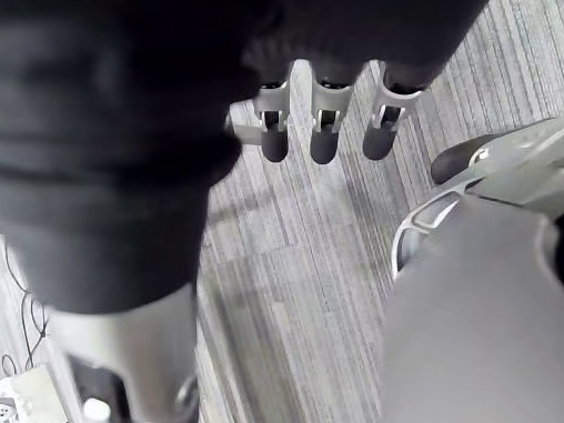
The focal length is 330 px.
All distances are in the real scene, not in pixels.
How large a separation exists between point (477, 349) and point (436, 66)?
0.266 feet

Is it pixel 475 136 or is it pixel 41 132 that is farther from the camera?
pixel 475 136

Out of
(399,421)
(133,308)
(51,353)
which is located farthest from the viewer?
(51,353)

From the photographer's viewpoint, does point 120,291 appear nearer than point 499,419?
Yes

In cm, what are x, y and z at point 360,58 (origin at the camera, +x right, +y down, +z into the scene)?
(1.8, -3.6, 8.1)

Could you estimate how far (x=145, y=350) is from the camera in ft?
0.23

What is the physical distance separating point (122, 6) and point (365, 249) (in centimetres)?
61.7

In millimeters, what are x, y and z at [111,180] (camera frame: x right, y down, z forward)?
(-26, -5, 52)

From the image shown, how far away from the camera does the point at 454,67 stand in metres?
0.53

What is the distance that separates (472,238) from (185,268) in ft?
0.43

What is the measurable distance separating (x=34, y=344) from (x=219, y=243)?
1.01 meters

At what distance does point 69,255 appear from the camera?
57 millimetres

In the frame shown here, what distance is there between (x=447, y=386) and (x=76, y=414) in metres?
1.53

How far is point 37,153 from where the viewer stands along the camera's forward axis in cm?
4.8

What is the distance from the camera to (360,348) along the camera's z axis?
65.5cm

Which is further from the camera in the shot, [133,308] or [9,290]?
[9,290]

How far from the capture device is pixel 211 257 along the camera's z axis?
800 mm

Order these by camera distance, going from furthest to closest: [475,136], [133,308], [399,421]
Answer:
1. [475,136]
2. [399,421]
3. [133,308]

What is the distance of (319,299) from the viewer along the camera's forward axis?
0.68m

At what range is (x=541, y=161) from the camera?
177 mm

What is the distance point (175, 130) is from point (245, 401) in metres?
0.89

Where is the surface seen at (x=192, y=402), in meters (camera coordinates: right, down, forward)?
(-0.023, 0.048, 0.084)

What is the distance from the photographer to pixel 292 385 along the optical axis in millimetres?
740
